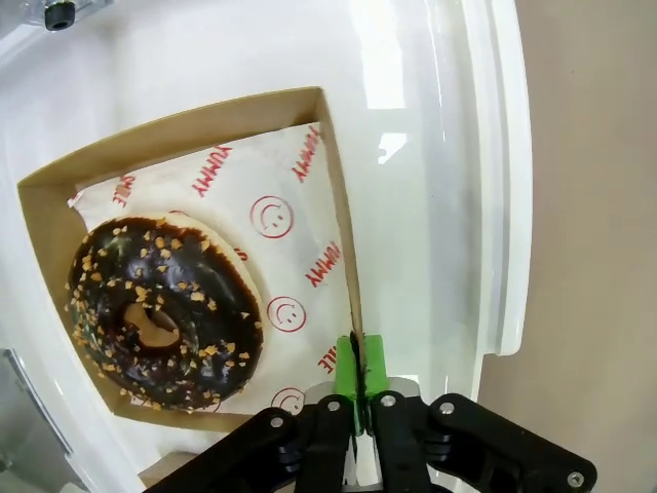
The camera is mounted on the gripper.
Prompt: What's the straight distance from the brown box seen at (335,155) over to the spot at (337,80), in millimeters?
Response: 28 millimetres

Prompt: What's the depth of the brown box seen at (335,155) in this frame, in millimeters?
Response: 127 millimetres

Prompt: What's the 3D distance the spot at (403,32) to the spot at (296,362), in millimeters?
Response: 146 millimetres

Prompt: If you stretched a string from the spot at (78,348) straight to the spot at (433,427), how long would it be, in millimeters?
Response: 157 millimetres

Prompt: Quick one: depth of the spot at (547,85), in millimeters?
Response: 125 millimetres

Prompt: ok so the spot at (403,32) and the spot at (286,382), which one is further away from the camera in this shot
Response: The spot at (286,382)

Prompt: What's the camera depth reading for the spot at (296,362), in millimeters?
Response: 167 millimetres

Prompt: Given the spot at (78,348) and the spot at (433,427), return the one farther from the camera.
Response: The spot at (78,348)

